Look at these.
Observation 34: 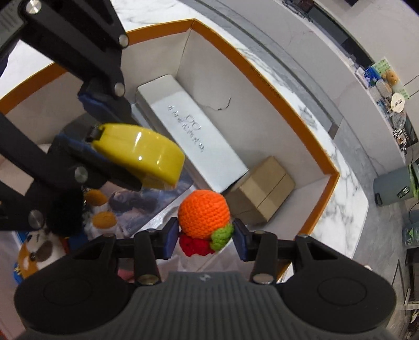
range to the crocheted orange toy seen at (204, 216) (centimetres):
12.0
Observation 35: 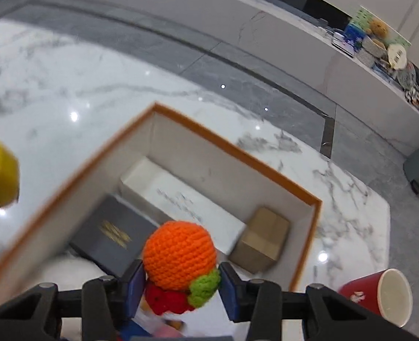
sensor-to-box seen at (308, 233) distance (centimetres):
25.3
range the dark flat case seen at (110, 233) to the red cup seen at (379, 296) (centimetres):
31.4
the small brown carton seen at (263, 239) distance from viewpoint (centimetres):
28.9
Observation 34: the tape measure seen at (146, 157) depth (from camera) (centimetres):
7.8
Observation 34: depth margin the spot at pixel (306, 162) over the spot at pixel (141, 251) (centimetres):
9.2
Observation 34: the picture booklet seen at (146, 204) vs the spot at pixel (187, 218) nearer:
spot at pixel (187, 218)
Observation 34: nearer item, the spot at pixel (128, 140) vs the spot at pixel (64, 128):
spot at pixel (128, 140)
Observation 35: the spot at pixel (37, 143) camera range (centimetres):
34.8
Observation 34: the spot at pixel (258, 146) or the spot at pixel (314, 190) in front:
spot at pixel (314, 190)
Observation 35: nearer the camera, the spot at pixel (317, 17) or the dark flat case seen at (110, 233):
dark flat case seen at (110, 233)
